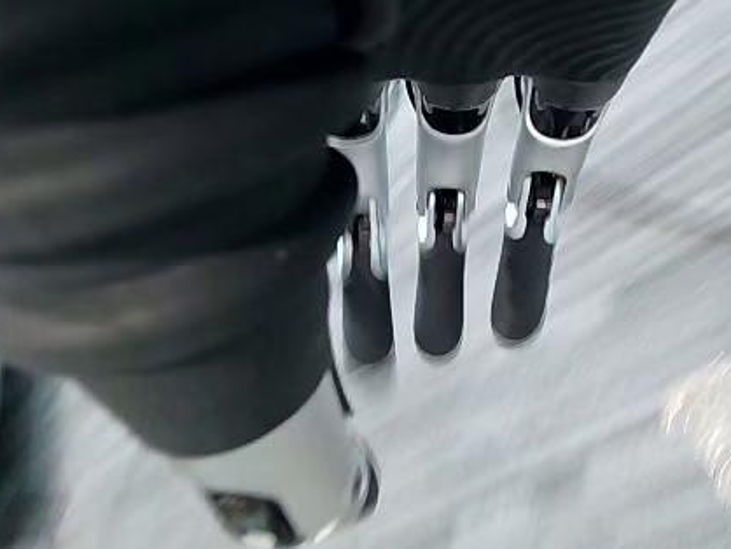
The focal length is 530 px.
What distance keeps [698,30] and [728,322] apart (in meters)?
0.340

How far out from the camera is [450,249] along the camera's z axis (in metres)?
0.143

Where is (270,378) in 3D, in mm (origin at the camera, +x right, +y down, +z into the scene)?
(-12, 14, 72)

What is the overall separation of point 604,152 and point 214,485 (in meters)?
0.649

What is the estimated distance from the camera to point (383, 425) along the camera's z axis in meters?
0.753

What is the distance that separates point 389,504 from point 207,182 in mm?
746

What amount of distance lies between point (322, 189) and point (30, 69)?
3.1cm

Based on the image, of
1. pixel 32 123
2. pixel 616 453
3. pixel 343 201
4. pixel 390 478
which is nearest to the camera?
pixel 32 123

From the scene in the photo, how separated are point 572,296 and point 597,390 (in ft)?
0.364

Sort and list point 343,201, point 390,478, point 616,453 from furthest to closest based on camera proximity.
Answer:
1. point 390,478
2. point 616,453
3. point 343,201

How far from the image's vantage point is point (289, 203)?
0.204 feet

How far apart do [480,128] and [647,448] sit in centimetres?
53.6

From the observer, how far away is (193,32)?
0.047 m

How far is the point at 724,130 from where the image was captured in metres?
0.535

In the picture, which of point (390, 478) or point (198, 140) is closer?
point (198, 140)

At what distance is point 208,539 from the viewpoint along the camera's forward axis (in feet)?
3.118

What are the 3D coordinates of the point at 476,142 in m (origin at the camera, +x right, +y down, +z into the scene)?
(0.026, -0.031, 0.120)

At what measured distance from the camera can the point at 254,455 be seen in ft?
0.239

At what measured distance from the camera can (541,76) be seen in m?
0.085

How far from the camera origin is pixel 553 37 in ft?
0.242

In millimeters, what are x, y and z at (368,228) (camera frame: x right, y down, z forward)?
(1, -14, 162)

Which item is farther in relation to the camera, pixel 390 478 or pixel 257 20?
pixel 390 478
